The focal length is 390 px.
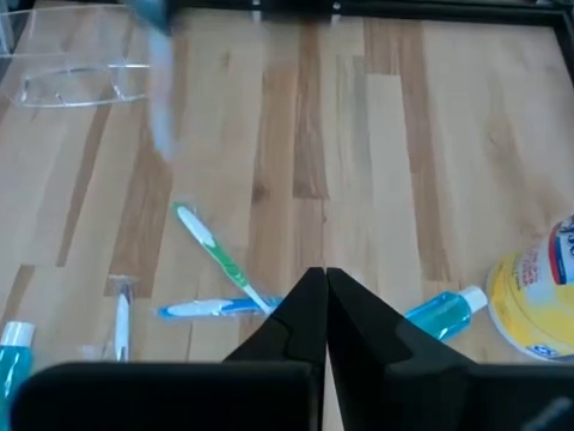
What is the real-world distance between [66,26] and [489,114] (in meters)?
0.556

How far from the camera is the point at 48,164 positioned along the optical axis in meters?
0.425

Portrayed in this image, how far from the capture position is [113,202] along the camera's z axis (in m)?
0.408

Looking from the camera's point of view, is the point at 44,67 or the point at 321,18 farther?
the point at 321,18

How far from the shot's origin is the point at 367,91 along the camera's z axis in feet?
1.582

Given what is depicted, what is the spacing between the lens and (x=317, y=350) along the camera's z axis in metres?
0.062

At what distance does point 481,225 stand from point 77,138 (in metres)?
0.457

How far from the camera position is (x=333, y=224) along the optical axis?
406mm

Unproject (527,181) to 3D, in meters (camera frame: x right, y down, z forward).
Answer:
(0.272, -0.038, 0.435)

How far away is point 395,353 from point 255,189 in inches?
14.40

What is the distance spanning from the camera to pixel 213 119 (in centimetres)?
45.7

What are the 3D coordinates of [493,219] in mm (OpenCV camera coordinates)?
(221, 5, 414)

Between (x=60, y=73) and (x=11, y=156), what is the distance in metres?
0.121

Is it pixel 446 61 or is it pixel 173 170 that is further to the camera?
pixel 446 61

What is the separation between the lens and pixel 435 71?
50.1cm

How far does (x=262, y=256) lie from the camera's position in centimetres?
38.9

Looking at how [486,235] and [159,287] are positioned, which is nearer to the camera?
[159,287]

